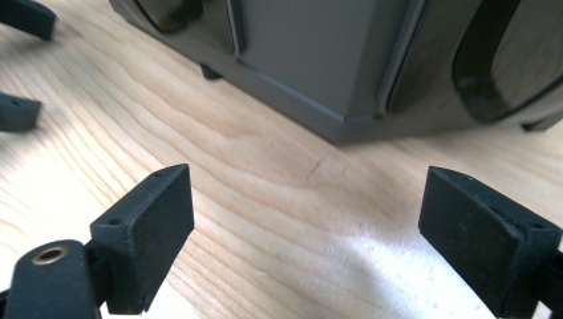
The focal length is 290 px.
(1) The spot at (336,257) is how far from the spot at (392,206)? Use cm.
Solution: Around 4.2 centimetres.
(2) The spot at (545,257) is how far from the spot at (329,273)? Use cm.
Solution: Around 9.0 centimetres.
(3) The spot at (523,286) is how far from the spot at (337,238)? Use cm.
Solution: Around 8.8 centimetres.
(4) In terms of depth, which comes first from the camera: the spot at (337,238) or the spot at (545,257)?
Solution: The spot at (545,257) is the nearer one.
